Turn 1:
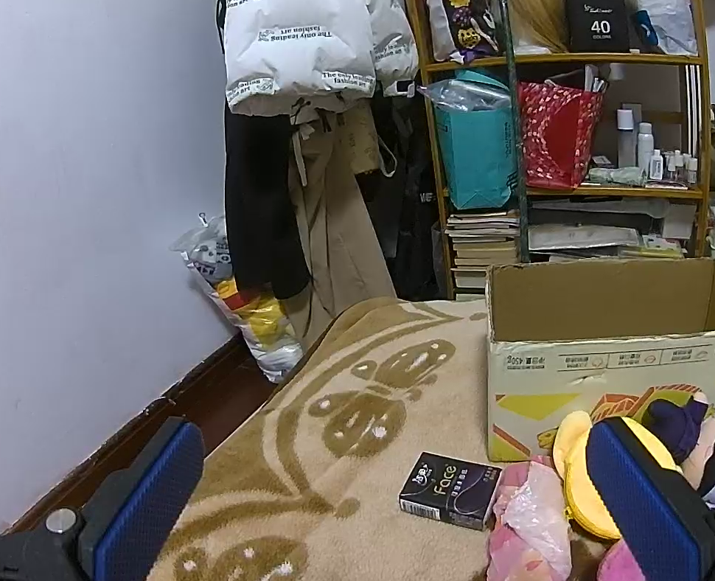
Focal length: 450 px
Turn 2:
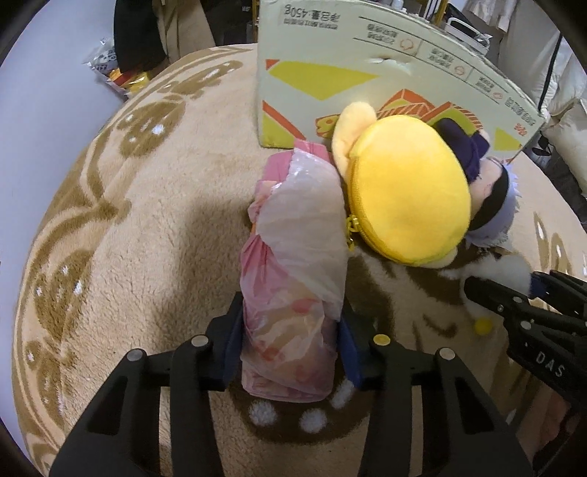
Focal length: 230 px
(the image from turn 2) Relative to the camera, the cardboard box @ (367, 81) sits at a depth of 0.098 metres.
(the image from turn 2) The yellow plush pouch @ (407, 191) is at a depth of 0.101 metres.
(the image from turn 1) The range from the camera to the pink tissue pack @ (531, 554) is 0.228 metres.
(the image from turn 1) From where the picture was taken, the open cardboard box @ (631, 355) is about 0.264 metres away.
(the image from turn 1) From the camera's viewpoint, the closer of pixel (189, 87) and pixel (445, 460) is pixel (445, 460).
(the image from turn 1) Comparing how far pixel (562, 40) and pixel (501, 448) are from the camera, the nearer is pixel (501, 448).
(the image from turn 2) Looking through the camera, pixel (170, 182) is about 0.147 metres away.
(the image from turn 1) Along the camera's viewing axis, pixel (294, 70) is 0.745 metres out.
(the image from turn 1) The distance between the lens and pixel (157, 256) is 1.105 metres.
